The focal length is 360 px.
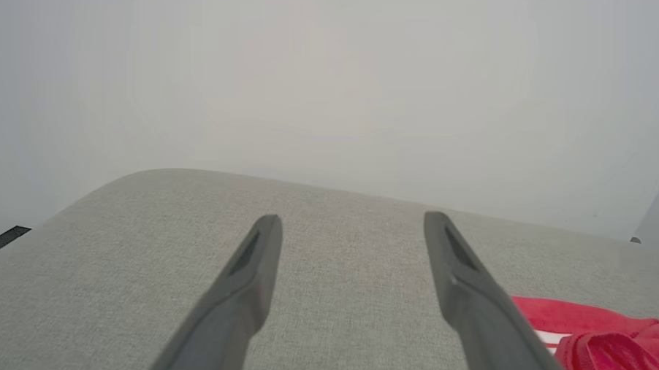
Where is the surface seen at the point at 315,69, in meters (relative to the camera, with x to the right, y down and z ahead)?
(-0.023, -0.204, 0.636)

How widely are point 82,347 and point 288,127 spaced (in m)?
0.51

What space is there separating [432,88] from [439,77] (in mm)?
21

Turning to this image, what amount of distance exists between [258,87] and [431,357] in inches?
21.78

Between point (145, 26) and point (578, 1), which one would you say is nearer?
point (578, 1)

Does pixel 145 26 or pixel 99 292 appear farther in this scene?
pixel 145 26

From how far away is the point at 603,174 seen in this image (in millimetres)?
637

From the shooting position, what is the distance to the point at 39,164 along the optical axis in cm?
80.3

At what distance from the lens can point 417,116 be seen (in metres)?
0.64

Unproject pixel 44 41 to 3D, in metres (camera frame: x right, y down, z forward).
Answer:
(-0.526, -0.267, 0.684)

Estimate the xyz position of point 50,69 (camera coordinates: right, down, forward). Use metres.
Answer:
(-0.532, -0.221, 0.707)

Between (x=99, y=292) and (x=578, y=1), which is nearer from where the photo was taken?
(x=99, y=292)

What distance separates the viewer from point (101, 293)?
28.4cm

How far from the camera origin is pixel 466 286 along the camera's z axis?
7.3 centimetres

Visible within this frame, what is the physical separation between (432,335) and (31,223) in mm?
990

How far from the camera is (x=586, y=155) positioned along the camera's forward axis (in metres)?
0.63

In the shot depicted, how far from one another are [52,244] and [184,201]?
4.97 inches

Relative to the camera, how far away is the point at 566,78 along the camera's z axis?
580mm

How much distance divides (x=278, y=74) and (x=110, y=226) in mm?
389

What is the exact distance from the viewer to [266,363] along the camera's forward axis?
0.778 ft

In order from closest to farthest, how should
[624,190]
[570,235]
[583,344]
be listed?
[583,344]
[570,235]
[624,190]

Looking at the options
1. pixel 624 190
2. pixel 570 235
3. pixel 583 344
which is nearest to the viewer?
pixel 583 344

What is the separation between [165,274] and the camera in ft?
1.00
